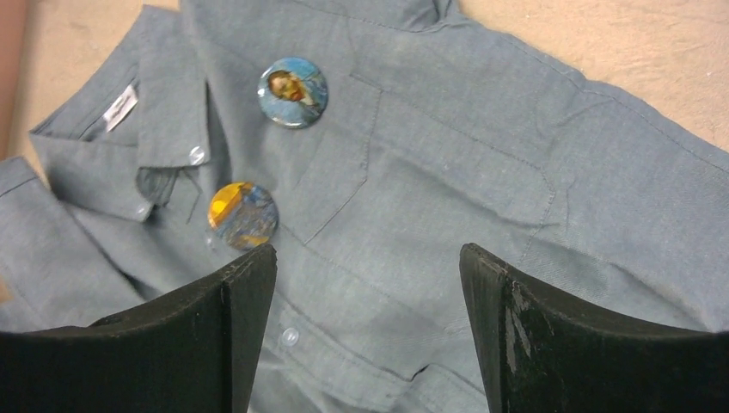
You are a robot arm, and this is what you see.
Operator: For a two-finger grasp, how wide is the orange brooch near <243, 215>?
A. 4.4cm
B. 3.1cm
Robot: A
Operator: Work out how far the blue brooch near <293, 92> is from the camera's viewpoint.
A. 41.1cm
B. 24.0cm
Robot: B
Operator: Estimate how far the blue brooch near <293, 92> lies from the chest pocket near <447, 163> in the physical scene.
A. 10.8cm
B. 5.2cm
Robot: A
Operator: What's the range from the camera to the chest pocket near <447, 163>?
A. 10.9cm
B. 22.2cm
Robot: B
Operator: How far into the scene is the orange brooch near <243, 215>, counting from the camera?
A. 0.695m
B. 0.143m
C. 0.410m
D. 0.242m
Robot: D
